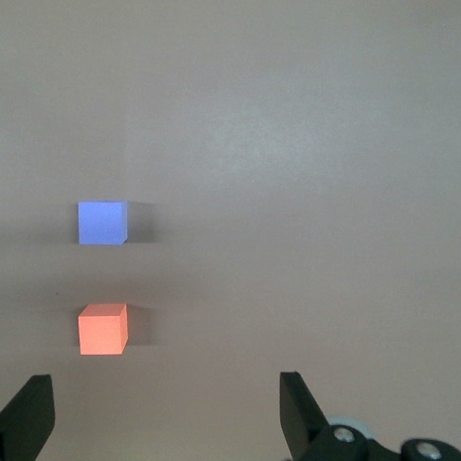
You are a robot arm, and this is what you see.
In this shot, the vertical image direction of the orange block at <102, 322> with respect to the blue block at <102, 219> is down.
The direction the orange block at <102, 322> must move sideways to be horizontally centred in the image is right.
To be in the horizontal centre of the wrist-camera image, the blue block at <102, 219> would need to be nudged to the right.
